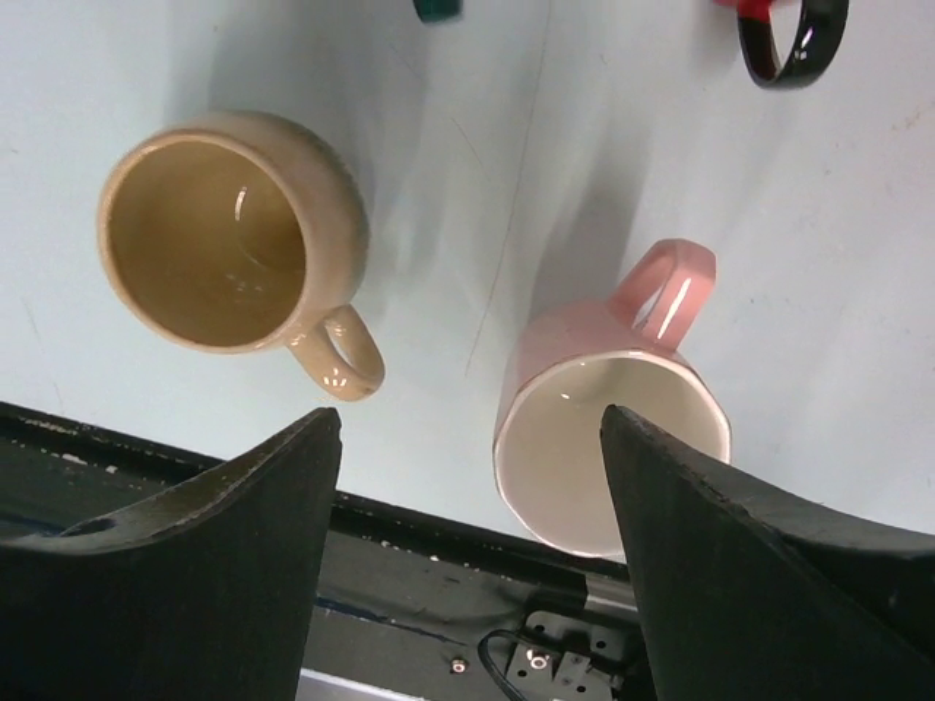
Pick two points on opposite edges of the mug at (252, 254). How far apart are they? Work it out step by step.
Actual size ≈ 9.6 cm
Opposite edges: (219, 352), (297, 124)
Size in the image = √((297 - 219)² + (352 - 124)²) = 241 px
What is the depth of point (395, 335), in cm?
31.1
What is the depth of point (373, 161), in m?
0.28
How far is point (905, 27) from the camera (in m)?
0.24
